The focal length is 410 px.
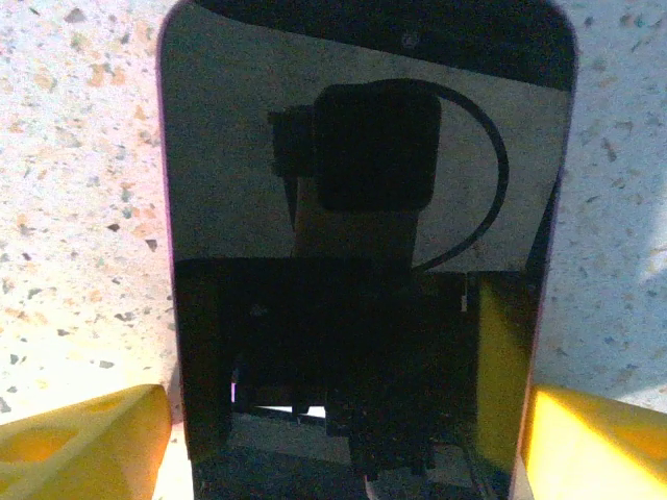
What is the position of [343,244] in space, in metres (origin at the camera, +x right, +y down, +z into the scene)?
(0.002, -0.002, 0.084)

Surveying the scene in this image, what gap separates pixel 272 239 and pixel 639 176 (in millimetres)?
75

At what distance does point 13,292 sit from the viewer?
8.9 centimetres

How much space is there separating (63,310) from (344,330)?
0.205 ft

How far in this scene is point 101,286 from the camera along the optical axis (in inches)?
3.47

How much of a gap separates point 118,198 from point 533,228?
0.282ft

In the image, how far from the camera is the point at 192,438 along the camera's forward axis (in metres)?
0.095

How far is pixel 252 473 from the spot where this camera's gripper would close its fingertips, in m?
0.027

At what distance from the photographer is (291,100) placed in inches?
3.10

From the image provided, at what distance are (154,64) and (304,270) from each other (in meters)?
0.050

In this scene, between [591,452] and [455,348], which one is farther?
[455,348]

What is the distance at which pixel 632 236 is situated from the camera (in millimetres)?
84

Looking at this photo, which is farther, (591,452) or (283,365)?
(283,365)

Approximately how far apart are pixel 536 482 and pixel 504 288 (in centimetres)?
4.1

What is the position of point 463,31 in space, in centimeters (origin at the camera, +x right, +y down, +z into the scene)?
(2.4, -4.2, 7.5)

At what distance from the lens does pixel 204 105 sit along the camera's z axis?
79 millimetres

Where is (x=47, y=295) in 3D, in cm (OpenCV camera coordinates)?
(-6.3, 0.9, 8.9)

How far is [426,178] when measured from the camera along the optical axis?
0.081 metres

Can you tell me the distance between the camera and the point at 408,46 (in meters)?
0.076

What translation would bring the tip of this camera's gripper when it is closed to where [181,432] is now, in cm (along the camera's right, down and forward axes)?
(-3.8, 0.8, 0.3)

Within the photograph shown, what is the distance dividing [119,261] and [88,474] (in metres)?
0.041

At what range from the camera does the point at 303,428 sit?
9.2cm

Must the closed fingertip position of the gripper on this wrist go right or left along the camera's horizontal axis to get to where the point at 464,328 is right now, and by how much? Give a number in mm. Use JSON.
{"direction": "right", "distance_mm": 26}
